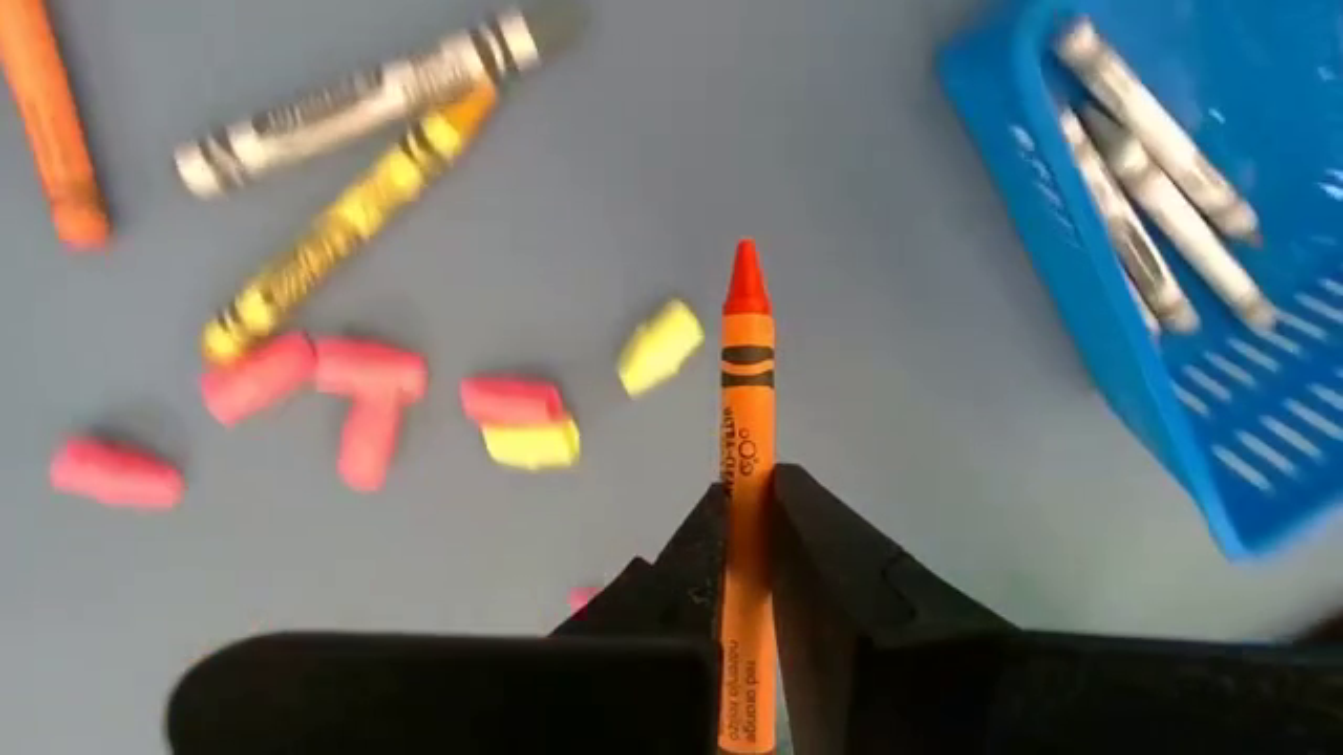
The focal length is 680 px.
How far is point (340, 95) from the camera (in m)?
0.15
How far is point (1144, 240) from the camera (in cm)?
17.7
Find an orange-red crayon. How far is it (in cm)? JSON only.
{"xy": [57, 139], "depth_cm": 14.0}
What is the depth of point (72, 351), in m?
0.17
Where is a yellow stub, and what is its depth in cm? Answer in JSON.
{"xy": [529, 447], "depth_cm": 18.6}
